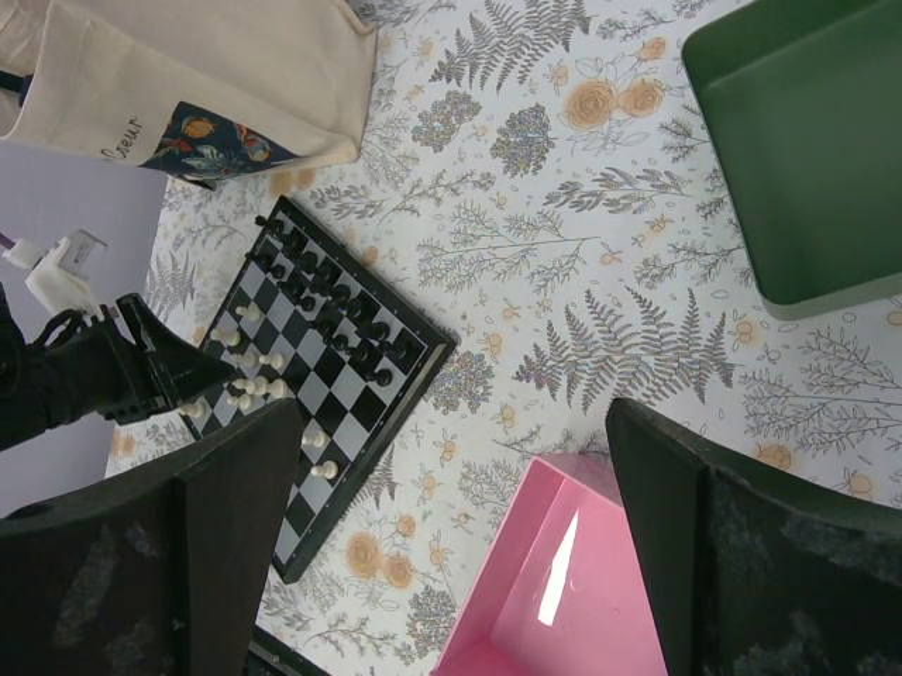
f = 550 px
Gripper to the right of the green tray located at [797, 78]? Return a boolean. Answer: false
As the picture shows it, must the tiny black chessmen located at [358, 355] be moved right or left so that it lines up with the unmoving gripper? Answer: right
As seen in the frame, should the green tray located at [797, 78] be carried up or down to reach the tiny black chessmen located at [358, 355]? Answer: down
